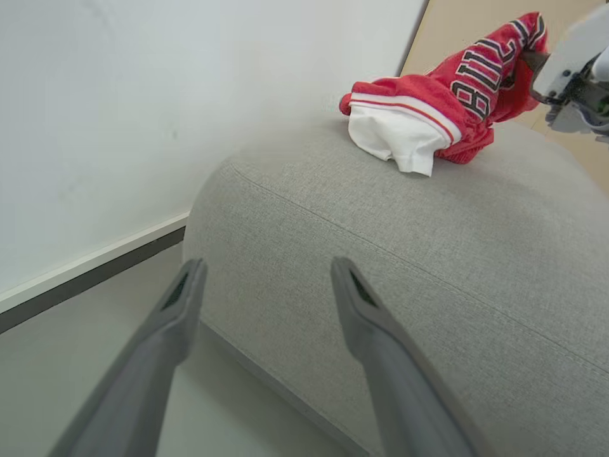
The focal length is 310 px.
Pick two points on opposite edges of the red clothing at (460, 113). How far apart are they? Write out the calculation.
Physical size ≈ 12.1 cm
Endpoints: (440, 63), (477, 153)
Apparent size = √((477 - 440)² + (153 - 63)²) = 97 px
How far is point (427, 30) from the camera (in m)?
1.19
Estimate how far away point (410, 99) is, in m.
0.36
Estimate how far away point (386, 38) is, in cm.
110.0
